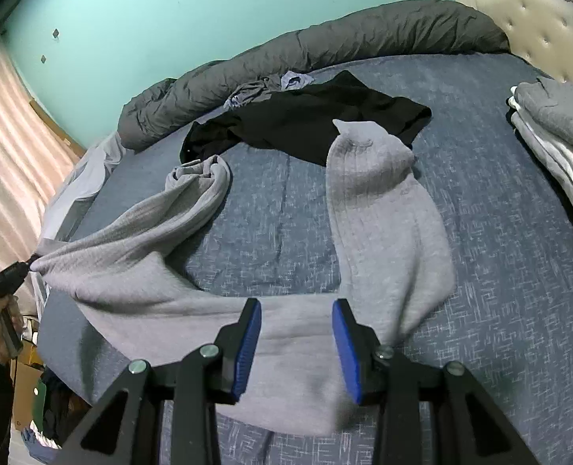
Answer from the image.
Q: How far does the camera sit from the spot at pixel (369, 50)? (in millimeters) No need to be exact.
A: 623 millimeters.
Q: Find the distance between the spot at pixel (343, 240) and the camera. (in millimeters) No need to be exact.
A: 316 millimeters.
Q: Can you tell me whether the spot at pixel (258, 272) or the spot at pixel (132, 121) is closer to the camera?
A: The spot at pixel (258, 272).
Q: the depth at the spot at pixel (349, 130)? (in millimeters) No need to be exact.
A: 330 millimeters.
